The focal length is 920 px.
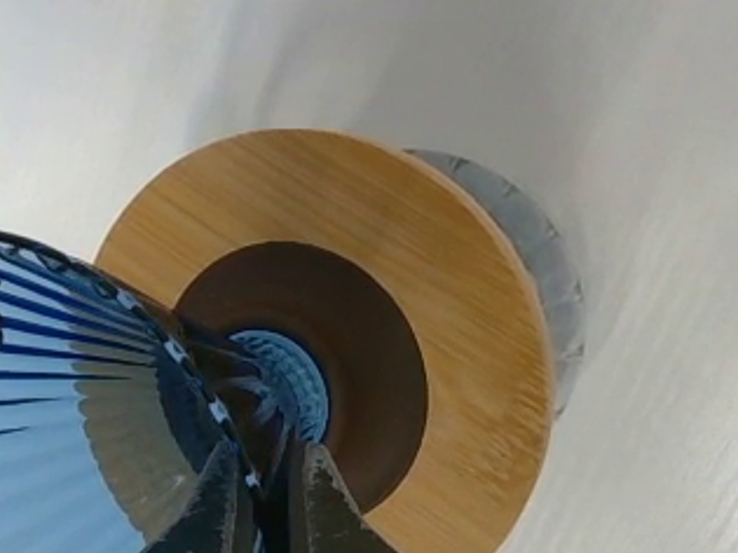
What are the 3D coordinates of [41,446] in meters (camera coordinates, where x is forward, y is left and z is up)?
(0.184, 0.068, -0.035)

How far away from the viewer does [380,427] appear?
0.209 m

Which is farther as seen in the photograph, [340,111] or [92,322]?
[340,111]

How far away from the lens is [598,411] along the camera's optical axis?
298 mm

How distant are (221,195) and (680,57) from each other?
0.485 ft

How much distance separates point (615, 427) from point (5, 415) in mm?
193

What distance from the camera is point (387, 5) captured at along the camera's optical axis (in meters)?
0.312

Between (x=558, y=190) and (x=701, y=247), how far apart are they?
4.6 cm

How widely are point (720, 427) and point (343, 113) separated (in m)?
0.158

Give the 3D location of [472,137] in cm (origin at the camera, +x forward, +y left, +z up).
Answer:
(30.7, -3.3, 4.5)

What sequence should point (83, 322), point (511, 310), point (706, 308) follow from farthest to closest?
1. point (706, 308)
2. point (511, 310)
3. point (83, 322)

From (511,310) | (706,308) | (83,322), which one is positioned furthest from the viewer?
(706,308)

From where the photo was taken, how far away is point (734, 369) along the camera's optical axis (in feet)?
0.936

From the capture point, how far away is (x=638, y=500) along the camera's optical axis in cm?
29.4

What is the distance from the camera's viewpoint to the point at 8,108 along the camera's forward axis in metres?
0.365

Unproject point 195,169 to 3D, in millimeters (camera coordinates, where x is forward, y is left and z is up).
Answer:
(225, 43, 26)

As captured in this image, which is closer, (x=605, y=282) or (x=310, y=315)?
(x=310, y=315)

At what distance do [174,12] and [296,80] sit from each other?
0.055 m

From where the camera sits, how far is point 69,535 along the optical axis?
186 millimetres

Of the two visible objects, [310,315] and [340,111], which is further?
[340,111]

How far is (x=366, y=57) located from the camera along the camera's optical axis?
316 mm

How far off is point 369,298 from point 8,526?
0.093 m

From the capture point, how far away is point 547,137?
29.9cm
